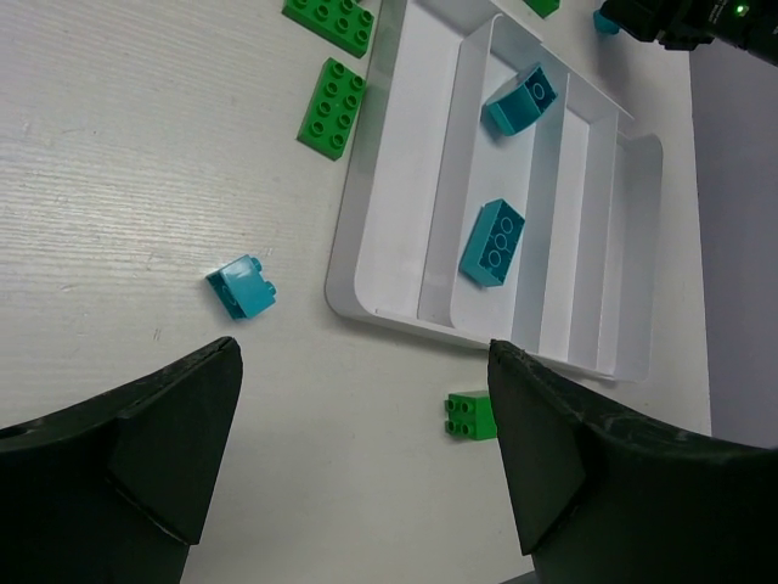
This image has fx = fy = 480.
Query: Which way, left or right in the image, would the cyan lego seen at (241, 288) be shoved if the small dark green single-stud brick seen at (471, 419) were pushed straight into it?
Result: Left.
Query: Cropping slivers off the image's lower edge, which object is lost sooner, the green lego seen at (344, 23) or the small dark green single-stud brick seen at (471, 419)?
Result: The small dark green single-stud brick.
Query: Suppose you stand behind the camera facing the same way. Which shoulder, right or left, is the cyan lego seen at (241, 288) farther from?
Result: Right.
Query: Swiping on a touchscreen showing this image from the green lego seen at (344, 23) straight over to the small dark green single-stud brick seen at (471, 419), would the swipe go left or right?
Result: Right.
